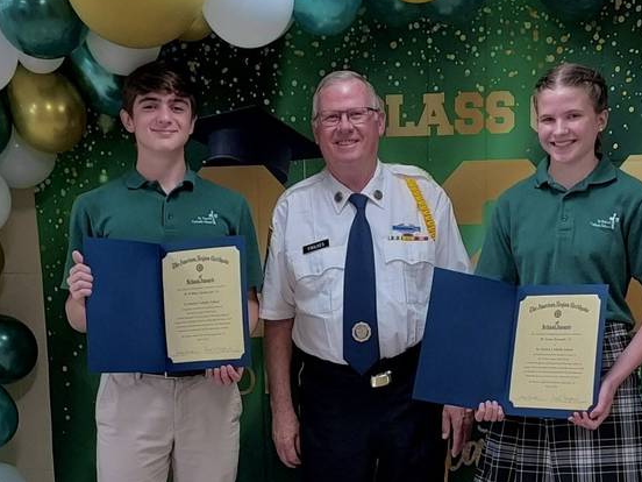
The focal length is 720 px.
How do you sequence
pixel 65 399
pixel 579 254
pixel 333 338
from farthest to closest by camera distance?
pixel 65 399, pixel 333 338, pixel 579 254

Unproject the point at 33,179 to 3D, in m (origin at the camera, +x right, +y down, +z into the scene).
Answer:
(-0.95, -0.20, 2.47)

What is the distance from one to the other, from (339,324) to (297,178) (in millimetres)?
687

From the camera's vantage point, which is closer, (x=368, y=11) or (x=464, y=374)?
(x=464, y=374)

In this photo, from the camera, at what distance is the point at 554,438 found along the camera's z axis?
1.77m

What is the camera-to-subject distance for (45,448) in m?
2.81

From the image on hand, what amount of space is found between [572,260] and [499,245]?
0.67 ft

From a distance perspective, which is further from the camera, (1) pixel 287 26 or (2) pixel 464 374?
(1) pixel 287 26

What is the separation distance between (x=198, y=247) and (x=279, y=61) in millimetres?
897

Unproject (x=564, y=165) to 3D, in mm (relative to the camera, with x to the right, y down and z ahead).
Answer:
(603, -185, 1754)

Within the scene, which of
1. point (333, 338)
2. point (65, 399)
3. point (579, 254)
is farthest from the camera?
point (65, 399)

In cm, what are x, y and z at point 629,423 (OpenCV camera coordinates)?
(76, 45, 175)

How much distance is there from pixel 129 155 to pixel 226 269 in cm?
92

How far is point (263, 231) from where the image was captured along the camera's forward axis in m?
2.58

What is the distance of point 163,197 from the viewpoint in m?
1.99

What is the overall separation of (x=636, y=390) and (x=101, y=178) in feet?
6.14

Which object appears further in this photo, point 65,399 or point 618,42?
point 65,399

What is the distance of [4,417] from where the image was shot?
7.84 ft

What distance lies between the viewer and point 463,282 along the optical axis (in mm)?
1741

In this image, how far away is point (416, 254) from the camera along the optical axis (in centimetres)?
203

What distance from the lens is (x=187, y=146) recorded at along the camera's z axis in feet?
8.30

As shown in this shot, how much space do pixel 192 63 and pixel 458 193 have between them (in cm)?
102

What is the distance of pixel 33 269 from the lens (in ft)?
8.98
